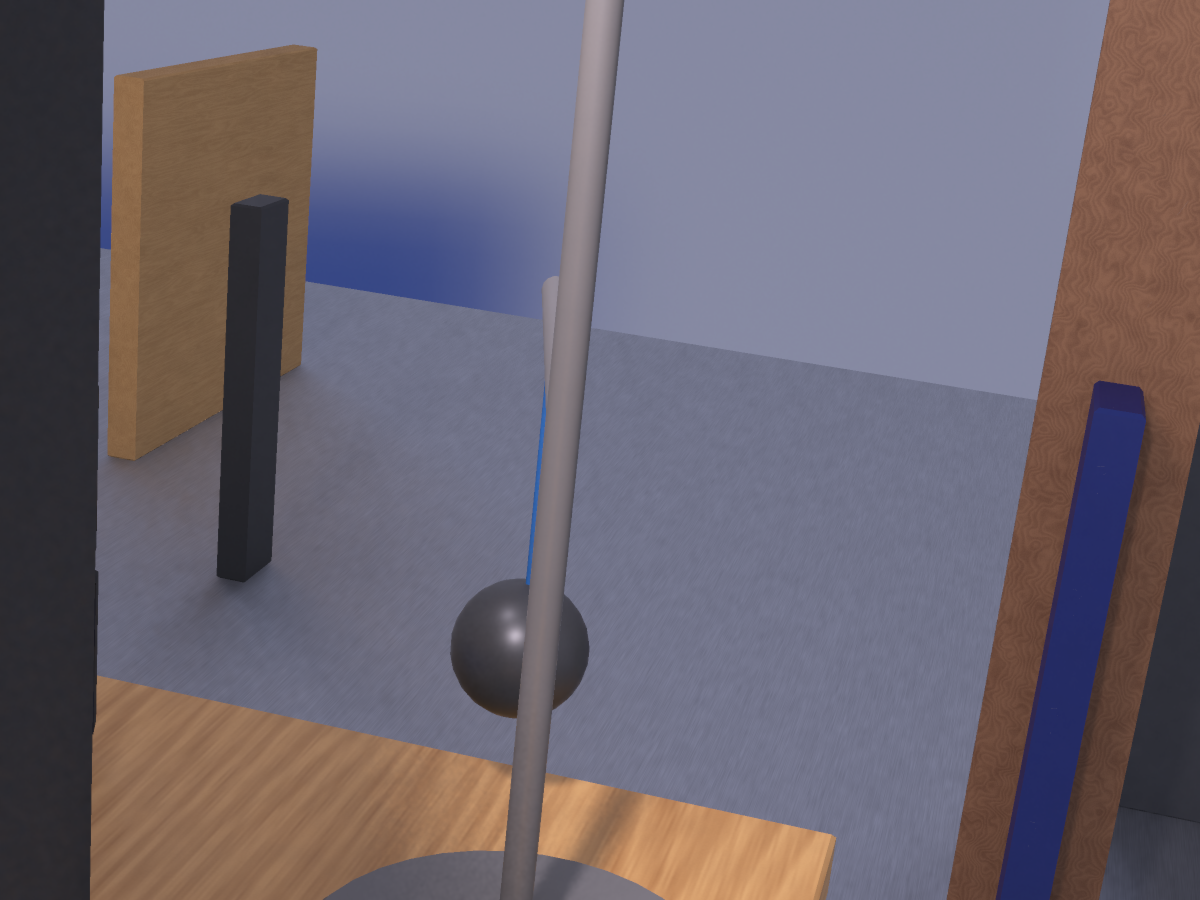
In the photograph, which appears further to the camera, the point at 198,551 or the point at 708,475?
the point at 708,475

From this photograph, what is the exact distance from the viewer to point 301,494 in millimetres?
3675

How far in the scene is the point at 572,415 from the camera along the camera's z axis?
1.823ft

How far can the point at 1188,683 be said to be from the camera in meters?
2.668

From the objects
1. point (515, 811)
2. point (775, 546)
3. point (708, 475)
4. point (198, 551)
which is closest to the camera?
point (515, 811)

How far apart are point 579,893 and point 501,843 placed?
64 mm

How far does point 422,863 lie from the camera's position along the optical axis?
26.62 inches

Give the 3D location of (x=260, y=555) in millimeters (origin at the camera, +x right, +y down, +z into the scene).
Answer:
(-605, 188, 3264)

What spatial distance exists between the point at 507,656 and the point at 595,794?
115 mm

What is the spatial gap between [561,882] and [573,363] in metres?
0.222

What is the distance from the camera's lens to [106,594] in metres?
3.116

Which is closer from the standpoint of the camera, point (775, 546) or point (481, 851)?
point (481, 851)

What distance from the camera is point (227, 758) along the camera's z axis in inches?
30.13

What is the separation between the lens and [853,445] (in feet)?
14.342

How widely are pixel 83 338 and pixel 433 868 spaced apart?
0.277 m

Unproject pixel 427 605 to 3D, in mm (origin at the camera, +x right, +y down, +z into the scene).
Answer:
(-302, 272, 3209)

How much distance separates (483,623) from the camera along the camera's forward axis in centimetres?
68.6

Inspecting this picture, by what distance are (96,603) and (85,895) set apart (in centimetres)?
19.3

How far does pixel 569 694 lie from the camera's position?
0.699 meters

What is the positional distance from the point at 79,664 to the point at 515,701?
8.39 inches

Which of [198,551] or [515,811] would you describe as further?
[198,551]

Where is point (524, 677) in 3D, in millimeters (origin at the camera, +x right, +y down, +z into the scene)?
(-24, 73, 584)

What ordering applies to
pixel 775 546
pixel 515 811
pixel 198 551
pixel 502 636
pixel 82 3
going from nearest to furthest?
pixel 82 3 < pixel 515 811 < pixel 502 636 < pixel 198 551 < pixel 775 546
